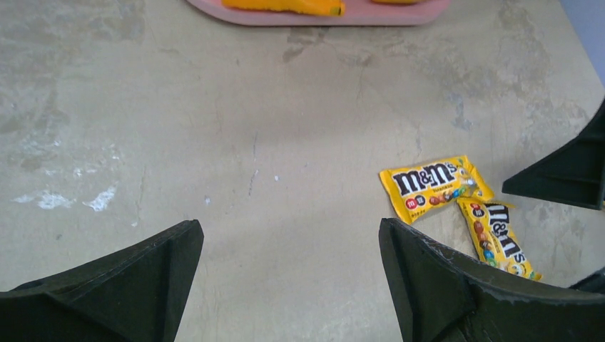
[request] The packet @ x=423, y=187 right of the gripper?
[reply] Yes.
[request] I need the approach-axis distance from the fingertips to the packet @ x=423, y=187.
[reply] 5.4in.
